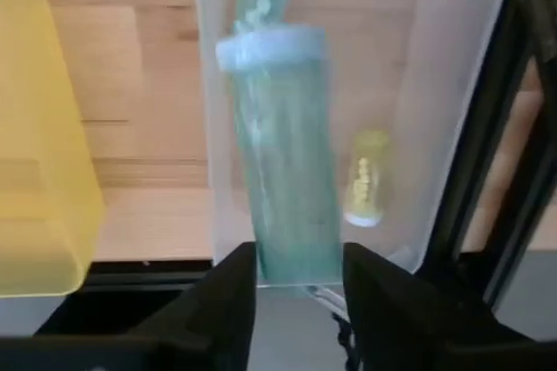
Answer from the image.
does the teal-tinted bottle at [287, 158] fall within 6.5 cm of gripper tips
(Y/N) Y
